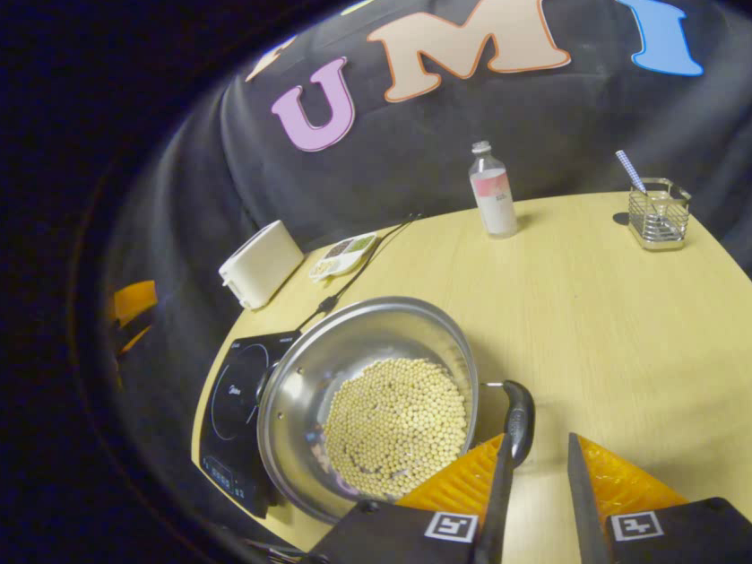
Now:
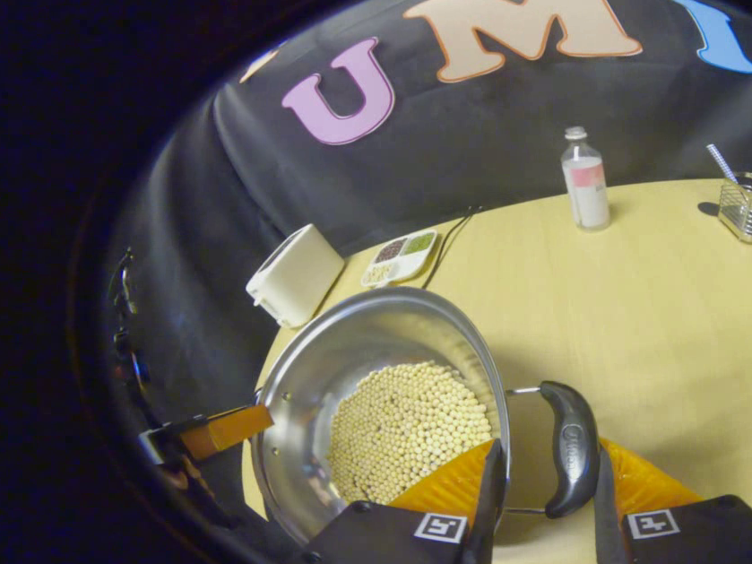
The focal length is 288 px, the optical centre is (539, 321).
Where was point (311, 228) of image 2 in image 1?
[279, 223]
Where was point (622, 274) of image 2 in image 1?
[503, 276]
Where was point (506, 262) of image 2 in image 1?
[417, 263]
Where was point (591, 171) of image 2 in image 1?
[492, 182]
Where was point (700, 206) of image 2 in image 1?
[615, 216]
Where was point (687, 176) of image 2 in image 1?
[619, 188]
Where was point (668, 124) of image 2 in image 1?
[597, 135]
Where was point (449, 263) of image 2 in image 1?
[378, 262]
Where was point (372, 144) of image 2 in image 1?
[336, 152]
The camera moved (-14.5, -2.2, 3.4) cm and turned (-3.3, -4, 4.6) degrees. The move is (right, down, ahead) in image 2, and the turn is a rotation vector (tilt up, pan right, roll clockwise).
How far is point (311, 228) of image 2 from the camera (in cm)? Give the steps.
In image 1: (279, 223)
Lens distortion: too large to triangulate
Depth by eye: about 46.1 cm
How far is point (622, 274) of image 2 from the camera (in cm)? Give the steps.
In image 1: (503, 276)
Lens distortion: too large to triangulate
Depth by eye: about 38.3 cm
